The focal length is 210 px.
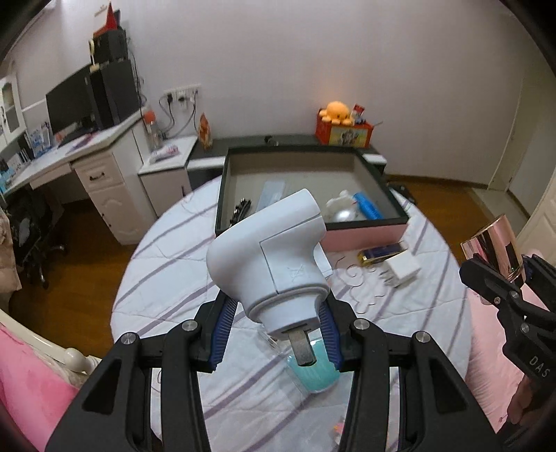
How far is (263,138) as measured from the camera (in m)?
1.277

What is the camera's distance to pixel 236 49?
0.897 metres

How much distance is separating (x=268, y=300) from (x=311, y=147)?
1.339 ft

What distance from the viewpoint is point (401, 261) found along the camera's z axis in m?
0.265

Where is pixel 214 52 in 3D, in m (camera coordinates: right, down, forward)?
(-0.339, -1.020, 0.891)

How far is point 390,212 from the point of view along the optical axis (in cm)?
31.8

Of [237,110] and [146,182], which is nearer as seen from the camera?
[146,182]

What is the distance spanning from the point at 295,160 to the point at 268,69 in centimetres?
98.8

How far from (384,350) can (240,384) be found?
0.188m

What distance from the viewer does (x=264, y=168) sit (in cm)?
44.3

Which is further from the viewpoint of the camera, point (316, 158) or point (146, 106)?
point (146, 106)

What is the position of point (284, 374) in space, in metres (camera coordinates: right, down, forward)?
(0.012, 0.155, 0.189)

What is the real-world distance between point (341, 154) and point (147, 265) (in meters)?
0.434

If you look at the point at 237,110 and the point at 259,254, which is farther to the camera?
the point at 237,110

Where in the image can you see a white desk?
[87,163]

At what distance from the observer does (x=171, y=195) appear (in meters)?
1.150

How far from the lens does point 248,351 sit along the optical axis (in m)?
0.207

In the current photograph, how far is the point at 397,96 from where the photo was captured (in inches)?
45.05
